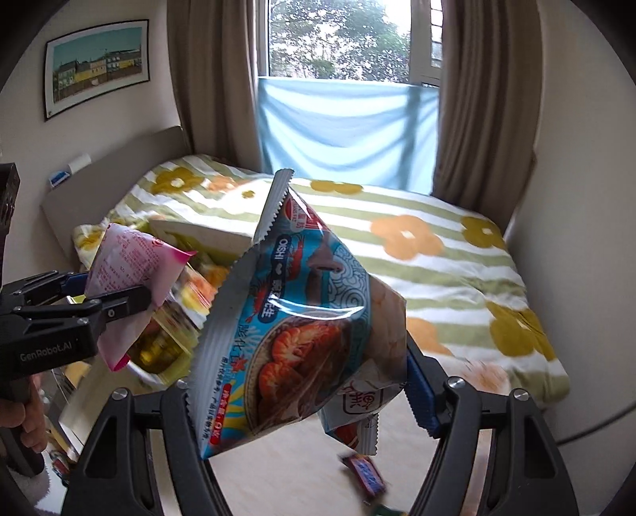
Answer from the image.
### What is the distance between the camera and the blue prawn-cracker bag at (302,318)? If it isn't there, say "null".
70 millimetres

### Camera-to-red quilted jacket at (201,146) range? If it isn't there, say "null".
null

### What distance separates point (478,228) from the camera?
843 millimetres

